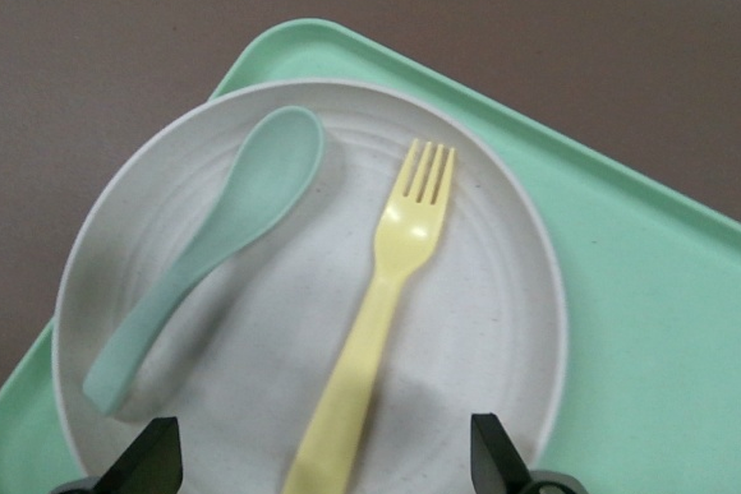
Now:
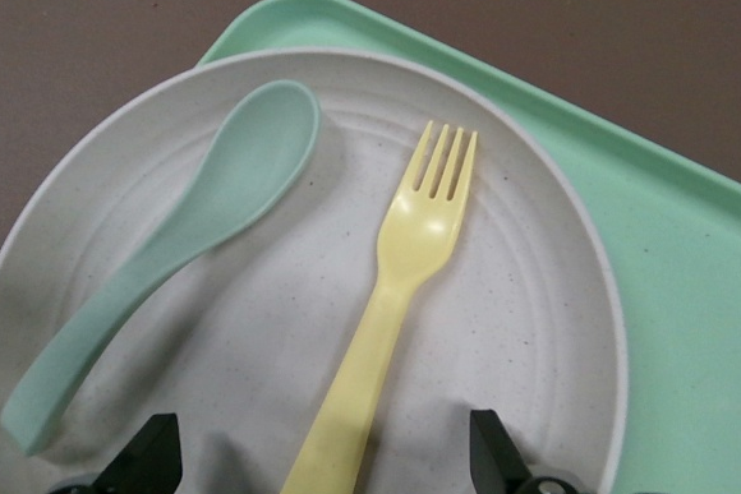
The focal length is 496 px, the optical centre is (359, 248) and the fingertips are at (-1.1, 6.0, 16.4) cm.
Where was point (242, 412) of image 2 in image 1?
[269, 379]
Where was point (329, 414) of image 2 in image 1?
[339, 380]
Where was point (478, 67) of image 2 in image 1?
[456, 88]
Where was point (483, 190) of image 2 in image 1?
[460, 196]
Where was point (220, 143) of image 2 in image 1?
[242, 160]
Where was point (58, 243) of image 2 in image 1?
[112, 246]
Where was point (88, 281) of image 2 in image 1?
[138, 276]
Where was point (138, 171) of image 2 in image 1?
[173, 183]
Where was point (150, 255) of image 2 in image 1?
[191, 257]
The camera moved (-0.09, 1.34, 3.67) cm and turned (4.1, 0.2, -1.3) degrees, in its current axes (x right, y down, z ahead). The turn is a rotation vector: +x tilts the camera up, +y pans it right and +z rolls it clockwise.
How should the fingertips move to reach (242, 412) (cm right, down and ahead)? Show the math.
Same point in image 1: (269, 379)
Lens distortion: small
With the camera's turn undone = (269, 379) rotated by (-4.1, -0.2, 1.3) degrees = (262, 416)
Shift in x = 262 − 242 = 20 px
Pixels from centre = 262 − 359 = -97 px
Depth = (focal length × move right − pixels from centre × move ahead) ÷ shift = (496 × (-0.09) − (-97) × 3.67) ÷ 20 = (-44.64 − (-355.99)) ÷ 20 = 311.35 ÷ 20 = 15.6 cm
Right of the camera = (x − centre x) × depth ÷ focal length = (242 − 359) × 15.6 ÷ 496 = -3.7 cm
Down from the camera = (y − centre y) × depth ÷ focal length = (412 − 248) × 15.6 ÷ 496 = 5.2 cm
Offset = (right, down, depth) − fingertips = (-3.7, 5.2, 15.6) − (-1.1, 6.0, 16.4) = (-2.6, -0.8, -0.8) cm
Is that point where the fingertips would close? maybe
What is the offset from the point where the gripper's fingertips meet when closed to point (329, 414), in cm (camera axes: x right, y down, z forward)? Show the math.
Same point in image 1: (339, 380)
Lens distortion: small
With the camera's turn undone = (339, 380) rotated by (-4.1, -0.2, 1.3) degrees = (333, 418)
Shift in x = 333 − 329 = 4 px, too small to triangulate
Estimated depth ≈ 15.4 cm
Right of the camera = (x − centre x) × depth ÷ focal length = (329 − 359) × 15.4 ÷ 496 = -0.9 cm
Down from the camera = (y − centre y) × depth ÷ focal length = (414 − 248) × 15.4 ÷ 496 = 5.2 cm
Offset = (right, down, depth) − fingertips = (-0.9, 5.2, 15.4) − (-1.1, 6.0, 16.4) = (0.2, -0.8, -1.0) cm
Is that point where the fingertips would close? yes
